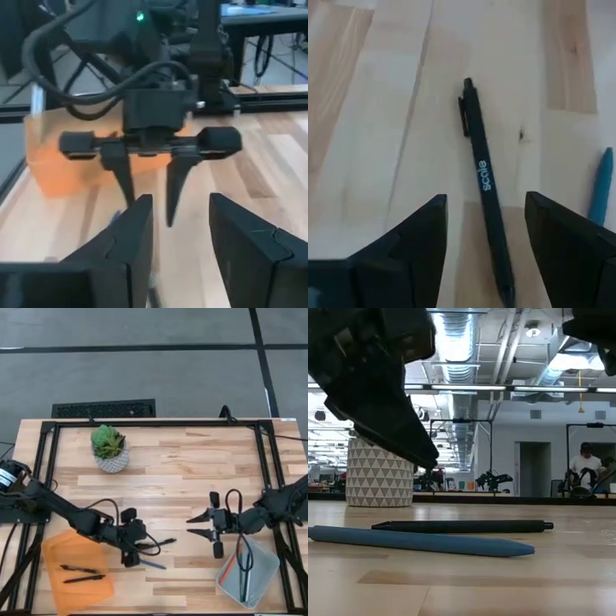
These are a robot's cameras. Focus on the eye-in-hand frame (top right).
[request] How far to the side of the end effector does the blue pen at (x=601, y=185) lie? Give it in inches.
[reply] 3 right
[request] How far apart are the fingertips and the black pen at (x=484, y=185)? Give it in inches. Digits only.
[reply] 2
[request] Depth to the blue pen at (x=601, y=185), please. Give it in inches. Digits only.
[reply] 7
